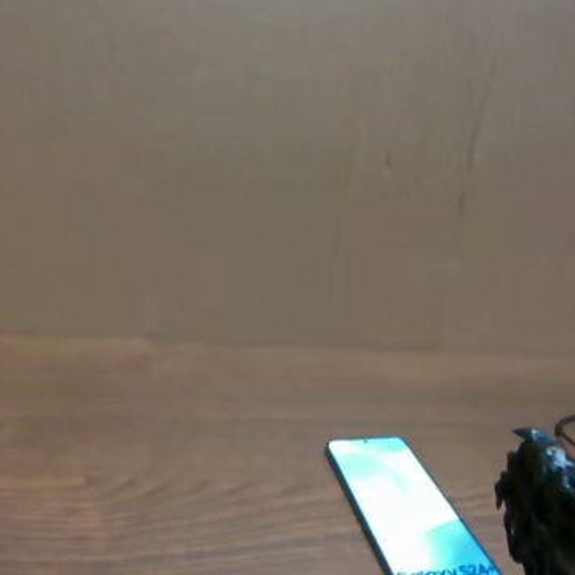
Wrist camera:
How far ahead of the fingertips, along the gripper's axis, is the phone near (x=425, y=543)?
roughly 177 mm
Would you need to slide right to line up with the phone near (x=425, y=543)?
yes
